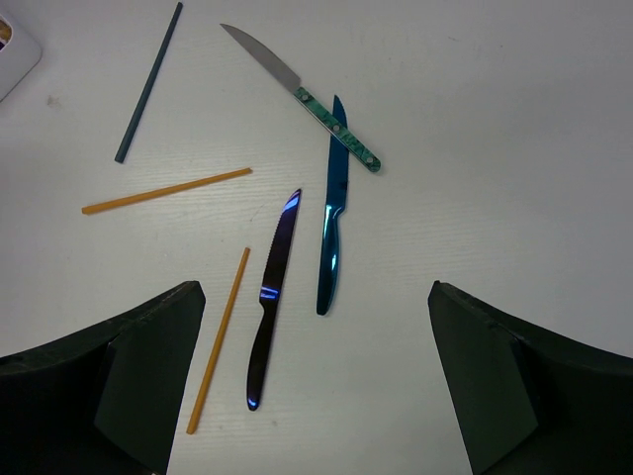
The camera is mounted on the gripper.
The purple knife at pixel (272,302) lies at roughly 14.7 inches from the camera.
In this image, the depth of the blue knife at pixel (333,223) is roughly 14.7 inches.
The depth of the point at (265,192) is 15.2 inches.
